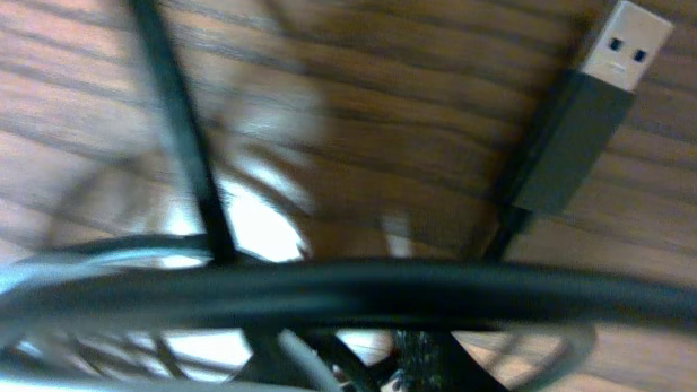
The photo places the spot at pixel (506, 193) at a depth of 8 centimetres.
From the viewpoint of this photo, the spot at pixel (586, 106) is 7 centimetres away.
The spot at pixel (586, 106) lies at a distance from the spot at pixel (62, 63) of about 11 centimetres.
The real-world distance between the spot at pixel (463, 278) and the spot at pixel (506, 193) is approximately 2 centimetres.
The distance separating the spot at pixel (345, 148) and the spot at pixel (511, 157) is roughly 4 centimetres.
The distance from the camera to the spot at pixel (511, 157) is 8 centimetres.
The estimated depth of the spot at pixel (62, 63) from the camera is 7 centimetres.
